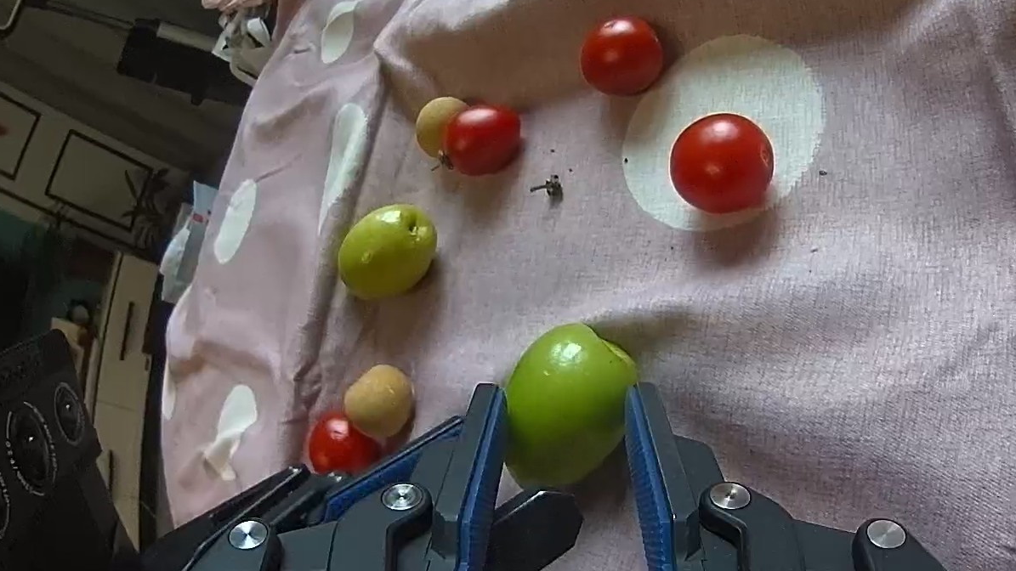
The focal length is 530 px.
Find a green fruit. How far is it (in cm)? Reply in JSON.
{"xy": [567, 387], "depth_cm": 12.2}
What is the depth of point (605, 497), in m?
0.136
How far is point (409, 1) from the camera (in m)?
0.255
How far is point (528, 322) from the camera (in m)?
0.172
